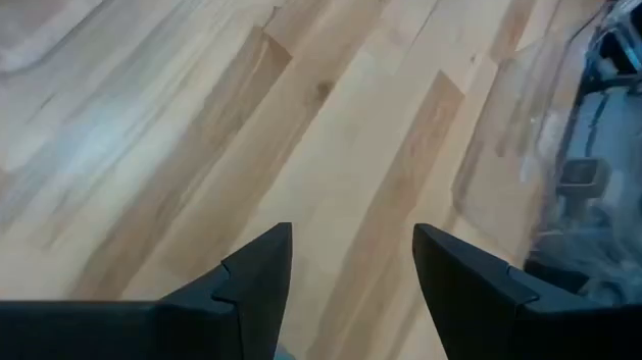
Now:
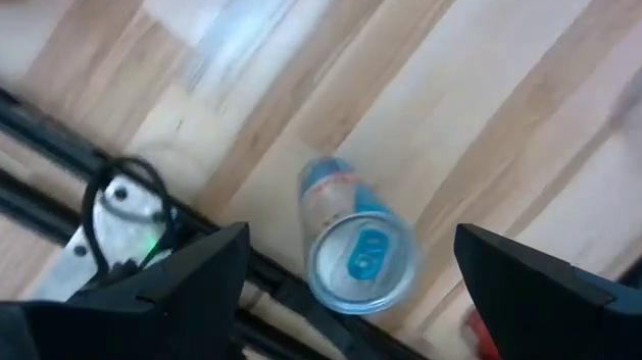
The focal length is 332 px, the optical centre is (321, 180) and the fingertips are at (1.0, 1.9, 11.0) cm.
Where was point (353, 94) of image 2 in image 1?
[224, 215]
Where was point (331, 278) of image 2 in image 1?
out of view
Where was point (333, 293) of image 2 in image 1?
out of view
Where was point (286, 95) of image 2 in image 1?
[147, 222]
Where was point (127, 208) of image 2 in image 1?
out of view
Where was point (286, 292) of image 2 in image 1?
out of view
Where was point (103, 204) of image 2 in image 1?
out of view
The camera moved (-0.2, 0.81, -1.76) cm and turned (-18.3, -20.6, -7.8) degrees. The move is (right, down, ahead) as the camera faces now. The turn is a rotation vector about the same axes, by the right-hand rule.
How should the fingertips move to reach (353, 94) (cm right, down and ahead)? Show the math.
In image 1: (224, 215)
Lens distortion: small
Without the rotation = (224, 215) rotated by (18.3, 20.6, 7.8) degrees = (349, 102)
Disparity in y = 102 - 94 = 8 px, too small to triangulate
Depth by eye ≈ 26.3 cm
Right of the camera = (x - centre x) · depth / focal length = (353 - 321) · 26.3 / 332 = 2.5 cm
Down from the camera = (y - centre y) · depth / focal length = (94 - 180) · 26.3 / 332 = -6.8 cm
Offset = (right, down, depth) - fingertips = (2.5, -6.8, 26.3) - (1.0, 1.9, 11.0) = (1.5, -8.7, 15.3) cm
Is that point where the fingertips would close? no
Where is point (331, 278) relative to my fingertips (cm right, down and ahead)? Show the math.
In image 1: out of view, so can't triangulate
Depth by eye ≈ 15.4 cm
Right of the camera = (x - centre x) · depth / focal length = (331 - 321) · 15.4 / 332 = 0.5 cm
Down from the camera = (y - centre y) · depth / focal length = (278 - 180) · 15.4 / 332 = 4.5 cm
Offset = (right, down, depth) - fingertips = (0.5, 4.5, 15.4) - (1.0, 1.9, 11.0) = (-0.5, 2.6, 4.4) cm
Is that point where the fingertips would close? no
